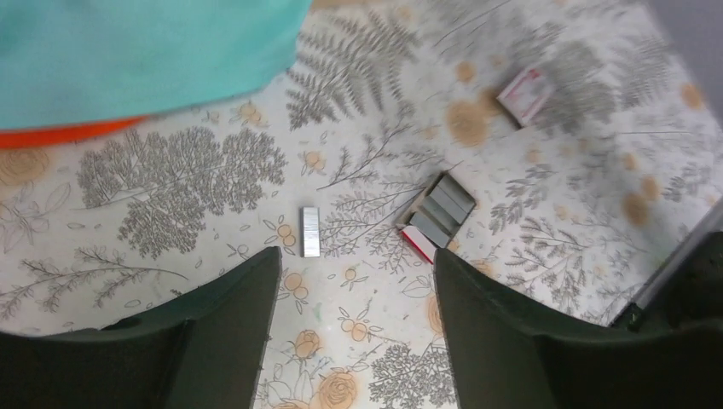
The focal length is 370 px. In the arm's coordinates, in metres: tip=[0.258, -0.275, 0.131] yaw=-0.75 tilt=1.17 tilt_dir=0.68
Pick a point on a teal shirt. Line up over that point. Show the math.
Teal shirt: at (107, 59)
Where the gripper would land: (303, 278)
Error right in the image ≈ -0.132 m
Error up in the image ≈ 0.121 m
Image right, in the arm's axes = (cos(yaw), sin(yaw)) = (cos(-0.75), sin(-0.75)) = (0.732, -0.682)
Image up, in the arm's axes = (-sin(yaw), cos(yaw)) = (0.682, 0.732)
Move = error right × image right + error up × image up = -0.132 × (0.732, -0.682) + 0.121 × (0.682, 0.732) = (-0.014, 0.179) m
Goal = tip + move = (0.258, -0.275) + (-0.014, 0.179) = (0.244, -0.096) m
Distance to move = √((-0.014)² + 0.179²) = 0.180 m
Already lined up (within 0.02 m)? 0.180 ≥ 0.02, so no
